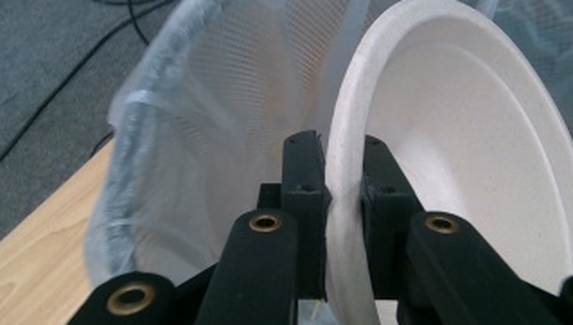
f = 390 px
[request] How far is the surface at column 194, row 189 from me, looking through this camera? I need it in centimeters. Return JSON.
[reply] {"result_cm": 17.5}
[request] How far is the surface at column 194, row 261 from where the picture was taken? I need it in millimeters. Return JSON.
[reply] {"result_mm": 156}
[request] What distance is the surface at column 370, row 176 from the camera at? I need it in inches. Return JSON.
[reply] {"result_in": 3.5}
